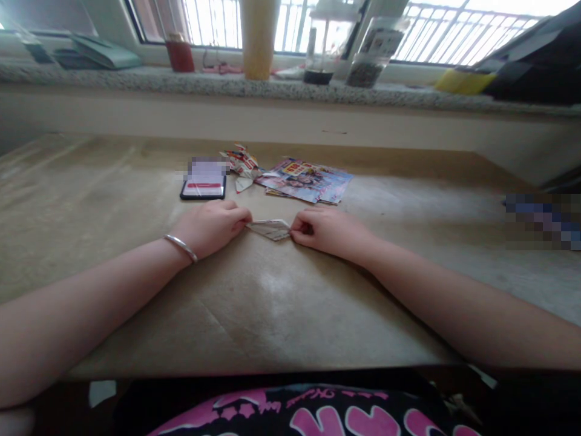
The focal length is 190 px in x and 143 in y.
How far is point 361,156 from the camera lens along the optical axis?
53.9cm

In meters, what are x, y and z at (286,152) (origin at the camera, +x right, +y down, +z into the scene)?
(-0.014, -0.227, 0.511)

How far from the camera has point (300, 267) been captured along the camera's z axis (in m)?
0.27

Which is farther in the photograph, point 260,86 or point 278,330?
point 260,86

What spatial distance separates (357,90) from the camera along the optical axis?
0.43 metres

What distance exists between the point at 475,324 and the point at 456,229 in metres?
0.22

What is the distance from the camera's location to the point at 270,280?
9.61 inches

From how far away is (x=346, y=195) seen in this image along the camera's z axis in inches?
15.87

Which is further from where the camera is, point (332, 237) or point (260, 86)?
point (260, 86)

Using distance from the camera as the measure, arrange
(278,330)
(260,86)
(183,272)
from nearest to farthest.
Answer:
1. (278,330)
2. (183,272)
3. (260,86)

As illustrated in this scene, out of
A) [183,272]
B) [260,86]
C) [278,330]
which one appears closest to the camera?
[278,330]

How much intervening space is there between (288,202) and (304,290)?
0.20 m

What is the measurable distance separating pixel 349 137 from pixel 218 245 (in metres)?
0.52

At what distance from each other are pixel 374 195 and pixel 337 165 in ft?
0.47

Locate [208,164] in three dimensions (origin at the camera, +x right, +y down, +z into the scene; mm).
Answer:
(-173, -150, 390)

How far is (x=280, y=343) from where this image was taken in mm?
196

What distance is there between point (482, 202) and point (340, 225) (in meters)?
0.40

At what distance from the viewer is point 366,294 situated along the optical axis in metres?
0.26

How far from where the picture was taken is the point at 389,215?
0.38 meters

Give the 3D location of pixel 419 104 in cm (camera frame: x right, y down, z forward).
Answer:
(27.5, -32.9, 46.7)

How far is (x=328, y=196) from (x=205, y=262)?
26.7 cm

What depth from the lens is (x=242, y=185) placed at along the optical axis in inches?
14.49
